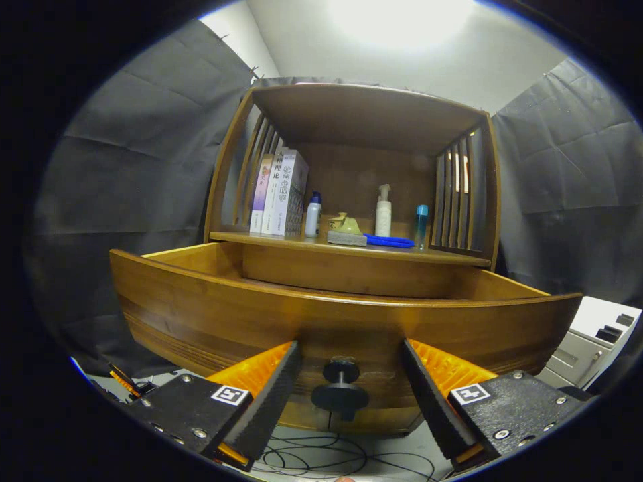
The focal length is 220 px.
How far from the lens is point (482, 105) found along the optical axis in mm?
1054

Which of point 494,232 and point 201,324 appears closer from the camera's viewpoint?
point 201,324

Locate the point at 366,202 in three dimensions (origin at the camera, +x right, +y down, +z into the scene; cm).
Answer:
(13.9, -14.2, 67.9)

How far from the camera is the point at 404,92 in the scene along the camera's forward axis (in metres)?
0.325

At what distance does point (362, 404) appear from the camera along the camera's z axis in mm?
92

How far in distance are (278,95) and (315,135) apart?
0.248m

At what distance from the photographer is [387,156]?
2.179 ft

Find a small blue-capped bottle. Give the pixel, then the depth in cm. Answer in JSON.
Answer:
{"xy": [313, 215], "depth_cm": 57.2}

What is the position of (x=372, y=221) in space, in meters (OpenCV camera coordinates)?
(0.159, -0.070, 0.679)

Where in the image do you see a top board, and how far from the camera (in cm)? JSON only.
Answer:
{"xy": [364, 114], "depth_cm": 44.8}

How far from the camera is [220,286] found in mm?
138

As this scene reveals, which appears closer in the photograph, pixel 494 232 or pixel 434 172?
pixel 494 232

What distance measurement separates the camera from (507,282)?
234 mm

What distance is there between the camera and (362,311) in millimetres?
127

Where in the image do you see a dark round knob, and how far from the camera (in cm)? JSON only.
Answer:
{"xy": [341, 394], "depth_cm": 9.4}

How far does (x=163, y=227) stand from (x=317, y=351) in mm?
930

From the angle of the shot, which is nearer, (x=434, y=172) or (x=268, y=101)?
(x=268, y=101)

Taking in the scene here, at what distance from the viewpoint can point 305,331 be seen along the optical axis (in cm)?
13.2

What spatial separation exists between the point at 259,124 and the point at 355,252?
43.3cm

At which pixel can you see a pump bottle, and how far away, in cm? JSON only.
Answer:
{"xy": [383, 210], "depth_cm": 59.1}

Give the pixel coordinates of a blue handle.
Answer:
(371,239)

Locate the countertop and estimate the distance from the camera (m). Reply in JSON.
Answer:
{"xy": [291, 241], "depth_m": 0.361}

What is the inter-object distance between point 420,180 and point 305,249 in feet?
1.726
